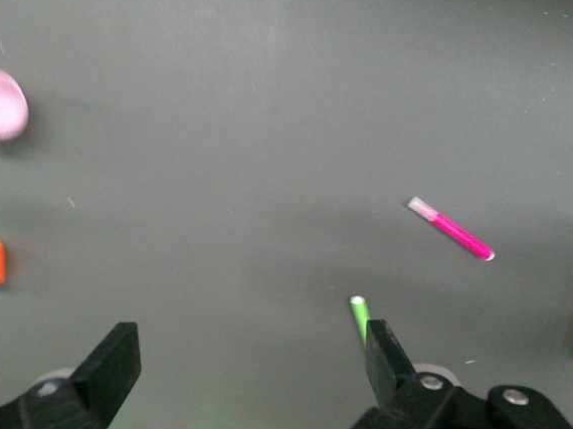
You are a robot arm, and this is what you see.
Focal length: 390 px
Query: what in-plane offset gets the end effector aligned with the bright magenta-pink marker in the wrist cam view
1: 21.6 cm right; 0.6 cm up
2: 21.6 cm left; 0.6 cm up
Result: 1
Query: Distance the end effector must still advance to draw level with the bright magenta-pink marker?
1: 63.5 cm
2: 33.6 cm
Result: 2
